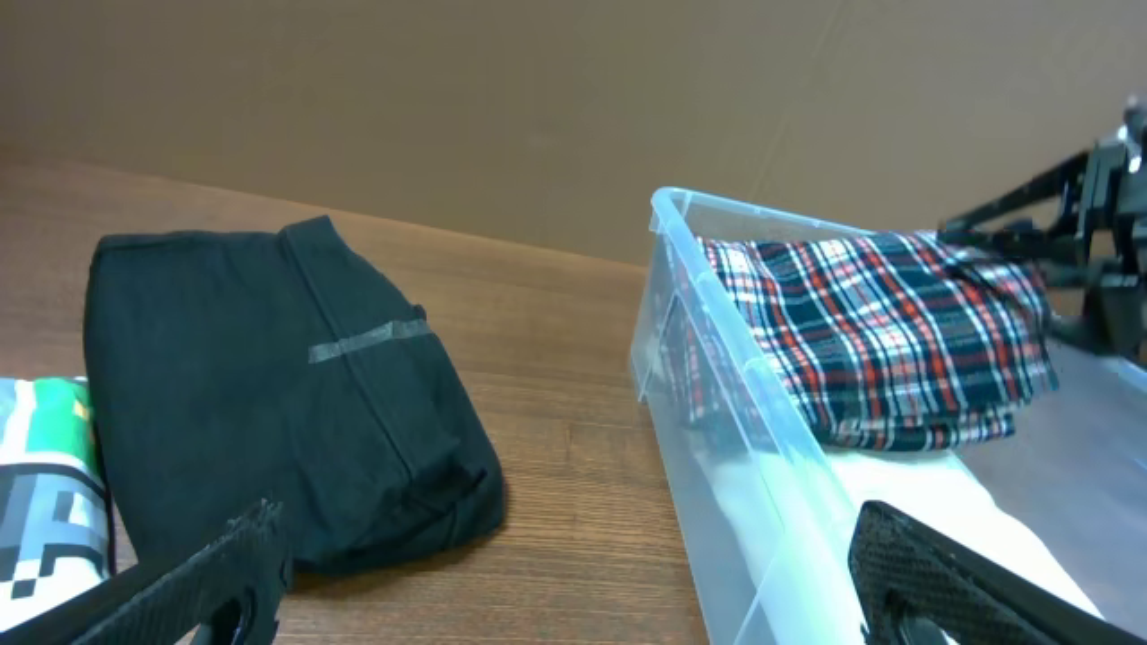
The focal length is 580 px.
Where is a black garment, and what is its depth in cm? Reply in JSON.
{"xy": [280, 395], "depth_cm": 28.9}
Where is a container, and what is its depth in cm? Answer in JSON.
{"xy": [1061, 473], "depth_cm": 35.6}
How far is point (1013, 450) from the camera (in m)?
0.390
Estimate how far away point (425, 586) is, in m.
0.264
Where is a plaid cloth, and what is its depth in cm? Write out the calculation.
Position in the image: (898, 319)
Edge pixels: (875, 235), (882, 448)
Size in pixels = sqrt((882 - 875)^2 + (448 - 235)^2) = 213 px
Actual size ≈ 13.7 cm
Distance = focal length * actual size / size in pixels = 580 * 13.7 / 213 = 37.3 cm
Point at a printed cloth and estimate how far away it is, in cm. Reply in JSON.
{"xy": [54, 493], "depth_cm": 23.1}
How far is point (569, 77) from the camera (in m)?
0.535
